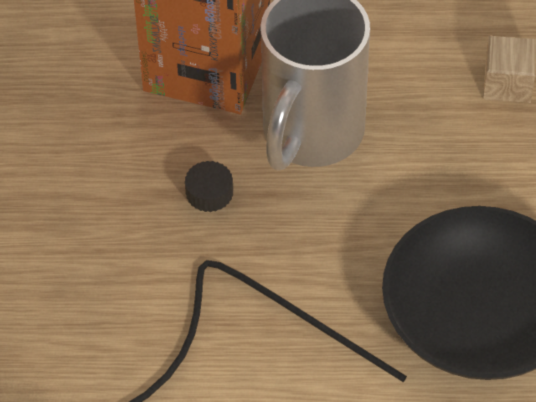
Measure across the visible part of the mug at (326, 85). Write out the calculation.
Real span: about 6.7 cm
Opposite edges: (262, 85), (367, 85)
Span in pixels = 367 - 262 = 105 px
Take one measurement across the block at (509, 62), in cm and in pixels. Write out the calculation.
Real span: about 4.3 cm
Opposite edges: (507, 101), (512, 36)
Span in pixels = sqrt((512 - 507)^2 + (101 - 36)^2) = 65 px
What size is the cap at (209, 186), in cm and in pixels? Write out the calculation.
Real span: about 3.4 cm
Opposite edges: (209, 161), (209, 211)
Span in pixels = 211 - 161 = 50 px
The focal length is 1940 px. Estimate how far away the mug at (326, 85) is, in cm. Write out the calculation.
Depth = focal length * real span / span in pixels = 1940 * 6.7 / 105 = 123.8 cm
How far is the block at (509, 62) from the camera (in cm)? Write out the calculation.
Depth = focal length * real span / span in pixels = 1940 * 4.3 / 65 = 128.3 cm
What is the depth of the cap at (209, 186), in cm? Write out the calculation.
Depth = focal length * real span / span in pixels = 1940 * 3.4 / 50 = 131.9 cm
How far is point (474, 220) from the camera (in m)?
1.22
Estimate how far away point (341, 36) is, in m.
1.26
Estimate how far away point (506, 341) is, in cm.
119.3
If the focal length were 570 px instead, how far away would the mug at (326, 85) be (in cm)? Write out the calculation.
Depth = focal length * real span / span in pixels = 570 * 6.7 / 105 = 36.4 cm
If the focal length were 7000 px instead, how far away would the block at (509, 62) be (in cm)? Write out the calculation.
Depth = focal length * real span / span in pixels = 7000 * 4.3 / 65 = 463.1 cm
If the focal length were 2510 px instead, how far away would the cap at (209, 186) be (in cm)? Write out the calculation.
Depth = focal length * real span / span in pixels = 2510 * 3.4 / 50 = 170.7 cm
